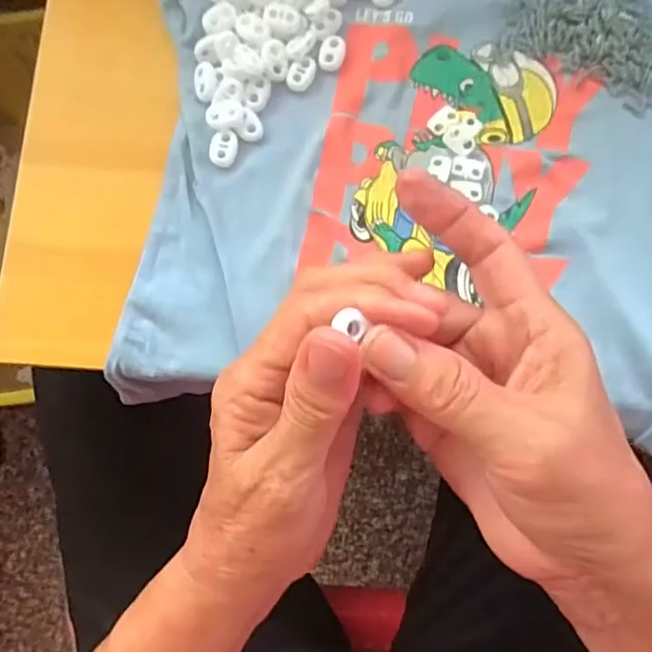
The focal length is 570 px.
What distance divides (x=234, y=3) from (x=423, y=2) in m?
0.115

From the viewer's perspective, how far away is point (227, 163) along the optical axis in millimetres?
338

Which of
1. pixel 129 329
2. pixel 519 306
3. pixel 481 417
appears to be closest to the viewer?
pixel 481 417

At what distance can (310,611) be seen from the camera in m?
0.461

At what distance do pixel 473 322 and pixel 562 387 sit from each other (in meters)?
0.043

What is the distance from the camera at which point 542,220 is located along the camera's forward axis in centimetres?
33.3

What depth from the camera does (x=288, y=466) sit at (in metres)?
0.195

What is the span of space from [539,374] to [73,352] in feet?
0.890

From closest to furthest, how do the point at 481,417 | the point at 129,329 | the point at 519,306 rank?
the point at 481,417 → the point at 519,306 → the point at 129,329

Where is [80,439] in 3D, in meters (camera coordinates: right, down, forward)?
(-0.176, 0.082, 0.406)

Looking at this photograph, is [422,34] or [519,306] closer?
[519,306]

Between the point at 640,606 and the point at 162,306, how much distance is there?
257 mm

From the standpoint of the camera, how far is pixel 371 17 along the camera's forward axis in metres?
0.360

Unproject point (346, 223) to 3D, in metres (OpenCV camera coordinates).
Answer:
(0.011, -0.059, 0.334)

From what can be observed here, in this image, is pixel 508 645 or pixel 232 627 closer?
pixel 232 627

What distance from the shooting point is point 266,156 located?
0.342 m

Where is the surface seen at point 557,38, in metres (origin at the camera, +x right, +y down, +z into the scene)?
(0.138, -0.172, 0.352)

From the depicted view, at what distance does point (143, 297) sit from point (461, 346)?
0.182 meters

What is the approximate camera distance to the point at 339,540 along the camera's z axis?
80.3cm

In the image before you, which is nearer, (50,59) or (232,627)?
(232,627)

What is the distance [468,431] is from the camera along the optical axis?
18.6 cm

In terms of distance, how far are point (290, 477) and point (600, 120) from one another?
0.944ft

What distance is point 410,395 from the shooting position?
0.630 ft
